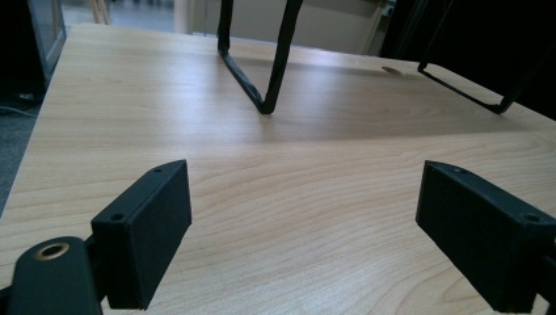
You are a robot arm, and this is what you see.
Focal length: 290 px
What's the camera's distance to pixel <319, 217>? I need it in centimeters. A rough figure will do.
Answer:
22 centimeters
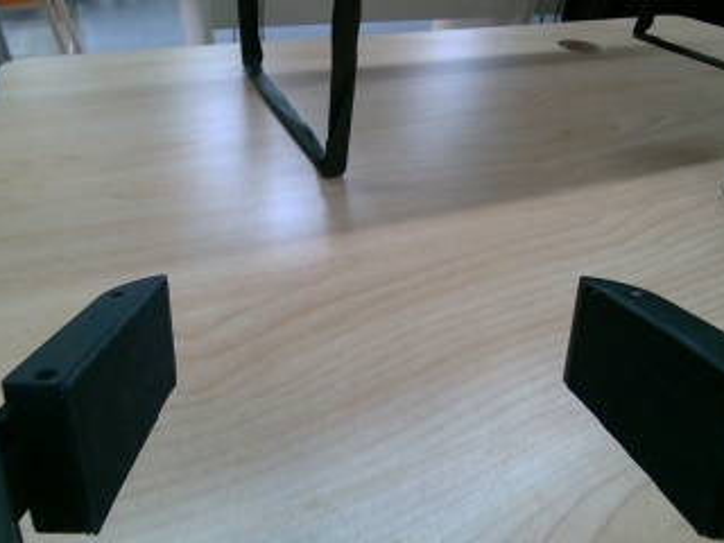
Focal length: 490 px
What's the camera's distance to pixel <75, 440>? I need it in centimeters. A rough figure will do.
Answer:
6 centimeters
